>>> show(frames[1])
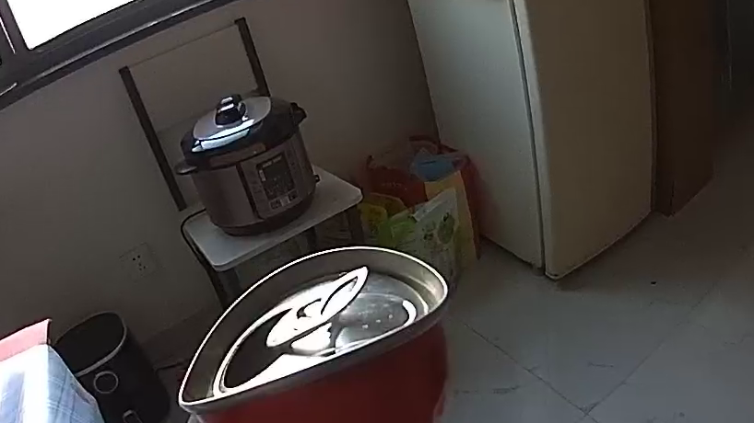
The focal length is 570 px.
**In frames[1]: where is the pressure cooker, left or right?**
left

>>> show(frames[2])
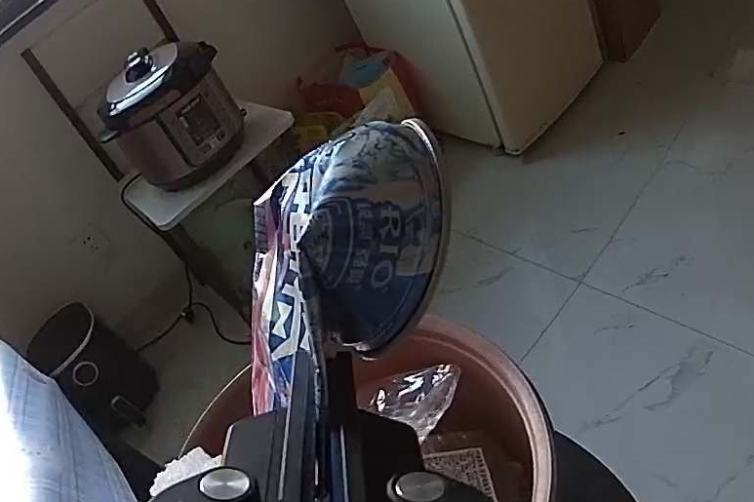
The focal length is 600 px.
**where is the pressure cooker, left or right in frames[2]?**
left

